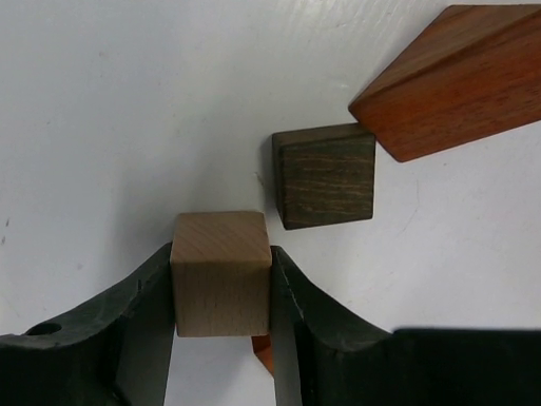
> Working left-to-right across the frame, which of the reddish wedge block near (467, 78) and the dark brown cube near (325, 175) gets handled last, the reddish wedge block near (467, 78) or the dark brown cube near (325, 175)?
the reddish wedge block
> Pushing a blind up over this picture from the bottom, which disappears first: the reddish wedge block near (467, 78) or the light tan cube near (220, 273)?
the light tan cube
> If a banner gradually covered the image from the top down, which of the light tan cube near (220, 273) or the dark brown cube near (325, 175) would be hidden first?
the dark brown cube
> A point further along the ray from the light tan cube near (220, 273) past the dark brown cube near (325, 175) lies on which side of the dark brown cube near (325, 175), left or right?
right
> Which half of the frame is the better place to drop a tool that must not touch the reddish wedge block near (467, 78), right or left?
left
